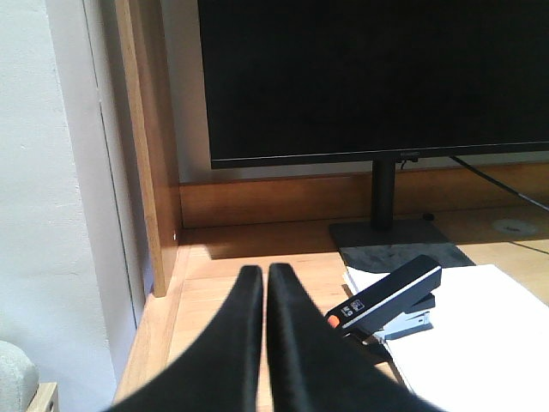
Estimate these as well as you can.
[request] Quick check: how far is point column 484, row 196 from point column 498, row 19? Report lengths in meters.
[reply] 0.351 m
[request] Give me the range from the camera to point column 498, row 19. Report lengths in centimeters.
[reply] 52.4 cm
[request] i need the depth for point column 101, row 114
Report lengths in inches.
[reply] 22.2 in
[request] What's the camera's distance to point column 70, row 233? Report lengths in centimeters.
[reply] 50.0 cm
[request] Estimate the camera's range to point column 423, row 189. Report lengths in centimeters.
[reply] 75.7 cm
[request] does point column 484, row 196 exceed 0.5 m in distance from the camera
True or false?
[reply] True
